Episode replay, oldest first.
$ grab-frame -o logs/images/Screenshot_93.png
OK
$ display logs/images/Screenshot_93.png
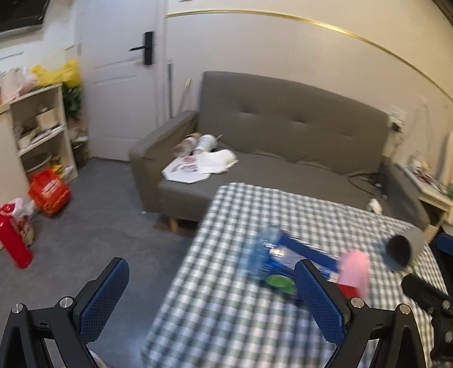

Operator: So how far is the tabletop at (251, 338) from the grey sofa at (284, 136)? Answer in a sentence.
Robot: The actual distance between the tabletop at (251, 338) and the grey sofa at (284, 136) is close to 1039 millimeters.
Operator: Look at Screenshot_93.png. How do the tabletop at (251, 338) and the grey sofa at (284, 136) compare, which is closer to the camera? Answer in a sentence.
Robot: Weighing the tabletop at (251, 338) against the grey sofa at (284, 136) for camera distance, the nearer is the tabletop.
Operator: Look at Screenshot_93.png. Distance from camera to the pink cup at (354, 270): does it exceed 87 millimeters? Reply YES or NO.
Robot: YES.
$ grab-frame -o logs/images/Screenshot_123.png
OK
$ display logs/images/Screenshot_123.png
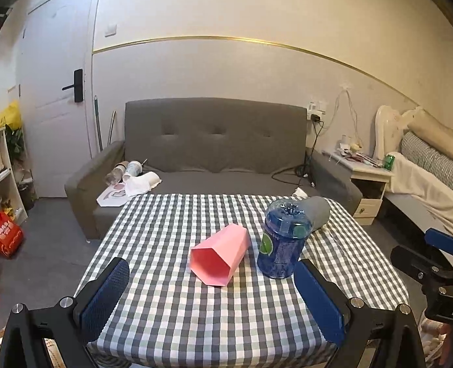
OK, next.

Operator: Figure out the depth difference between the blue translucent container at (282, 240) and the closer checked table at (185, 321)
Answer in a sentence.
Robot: From the viewpoint, the blue translucent container at (282, 240) is farther than the checked table at (185, 321) by approximately 45 millimeters.
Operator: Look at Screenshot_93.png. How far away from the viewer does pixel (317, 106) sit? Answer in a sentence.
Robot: From the lens, pixel (317, 106) is about 977 millimeters away.
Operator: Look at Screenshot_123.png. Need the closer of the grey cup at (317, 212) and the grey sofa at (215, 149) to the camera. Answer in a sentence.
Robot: Of the grey cup at (317, 212) and the grey sofa at (215, 149), the camera is closer to the grey cup.
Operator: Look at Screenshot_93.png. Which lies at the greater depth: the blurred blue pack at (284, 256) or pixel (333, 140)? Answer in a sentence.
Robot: Of the blurred blue pack at (284, 256) and pixel (333, 140), the more remote from the camera is pixel (333, 140).
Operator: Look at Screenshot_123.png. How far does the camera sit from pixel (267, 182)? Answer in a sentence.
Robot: Seen from the camera, pixel (267, 182) lies at a depth of 1120 millimeters.
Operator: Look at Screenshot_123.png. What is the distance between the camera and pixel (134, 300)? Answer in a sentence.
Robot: The estimated depth of pixel (134, 300) from the camera is 217 millimeters.
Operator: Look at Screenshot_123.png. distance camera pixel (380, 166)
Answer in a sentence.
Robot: Pixel (380, 166) is at a depth of 1153 millimeters.
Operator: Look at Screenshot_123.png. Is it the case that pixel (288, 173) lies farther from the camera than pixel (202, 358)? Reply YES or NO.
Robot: YES.
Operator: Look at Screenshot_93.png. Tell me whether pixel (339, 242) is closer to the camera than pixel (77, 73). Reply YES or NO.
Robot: YES.
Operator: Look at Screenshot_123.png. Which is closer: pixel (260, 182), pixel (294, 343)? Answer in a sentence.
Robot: Of pixel (260, 182) and pixel (294, 343), the shallower in depth is pixel (294, 343).
